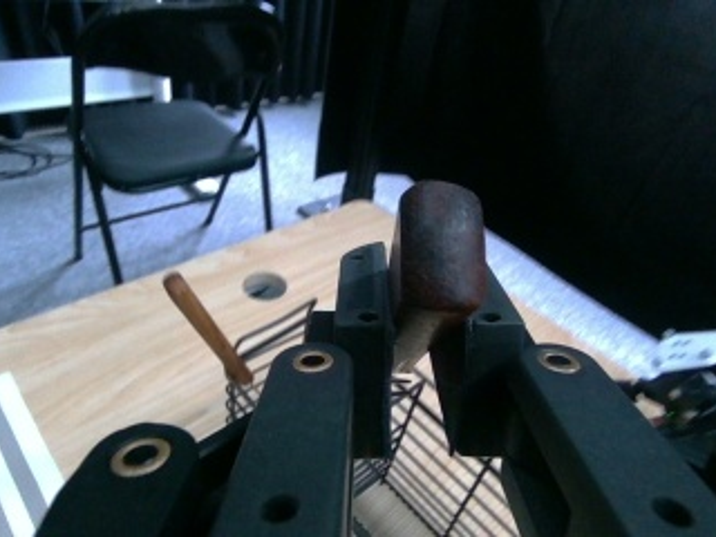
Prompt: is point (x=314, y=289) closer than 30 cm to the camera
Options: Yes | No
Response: No

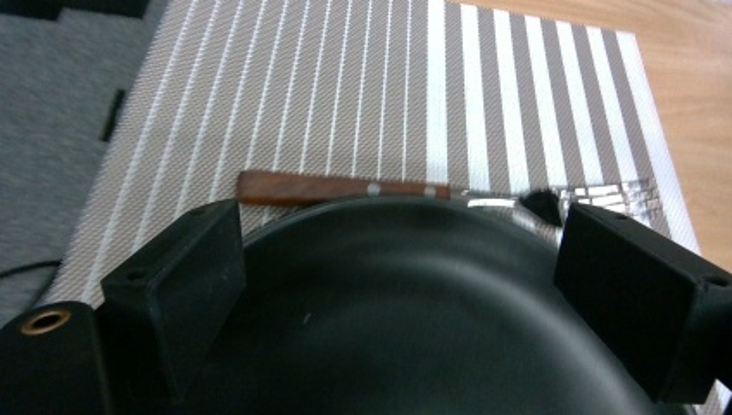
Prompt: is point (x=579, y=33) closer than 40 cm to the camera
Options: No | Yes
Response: Yes

